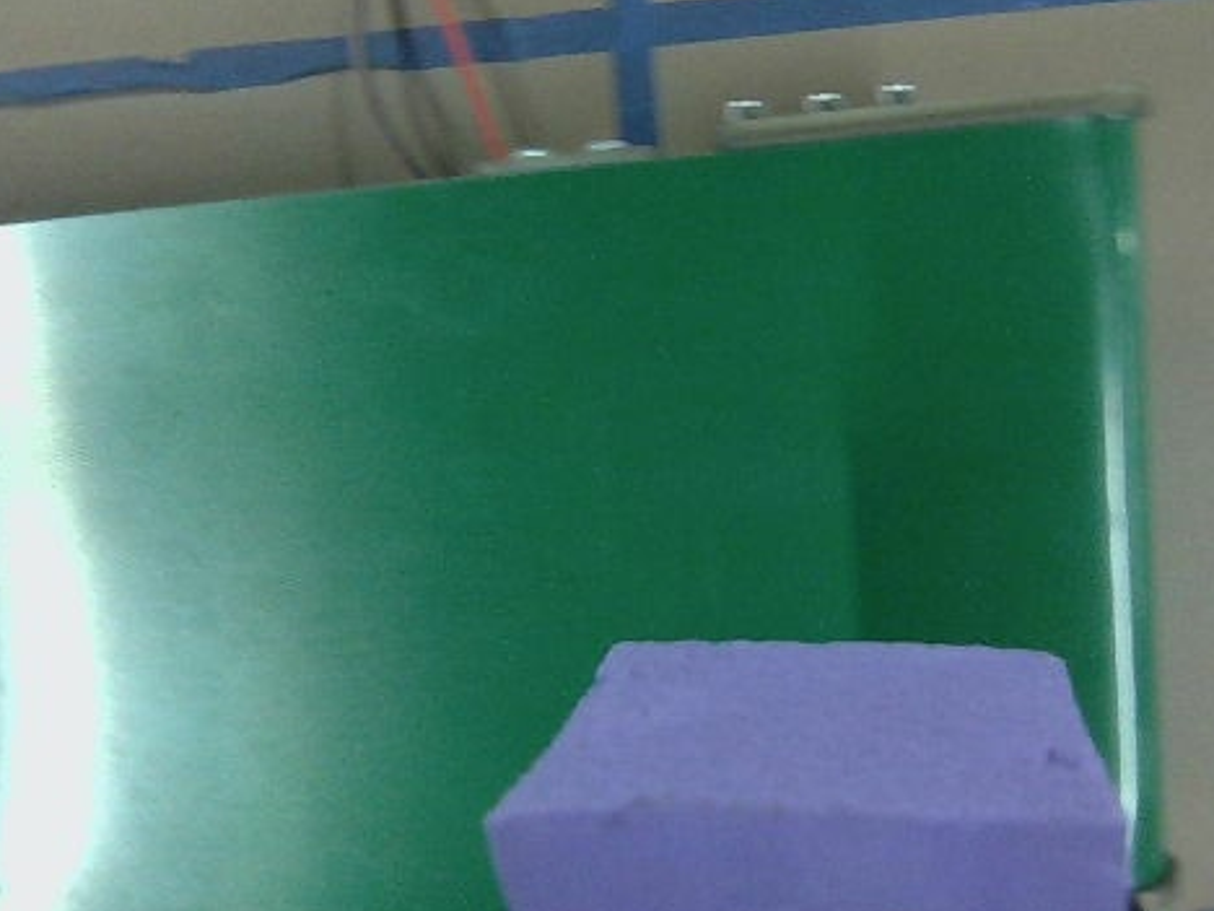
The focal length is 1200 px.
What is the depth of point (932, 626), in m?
0.23
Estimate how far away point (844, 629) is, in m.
0.23
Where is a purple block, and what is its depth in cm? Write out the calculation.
Position in the image: (771, 842)
Edges: (491, 846), (1124, 846)
Size in pixels = 1124 - 491 = 633 px
True size ~ 6.3 cm
Depth = focal length * true size / size in pixels = 1200 * 6.3 / 633 = 11.9 cm
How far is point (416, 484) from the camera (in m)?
0.23
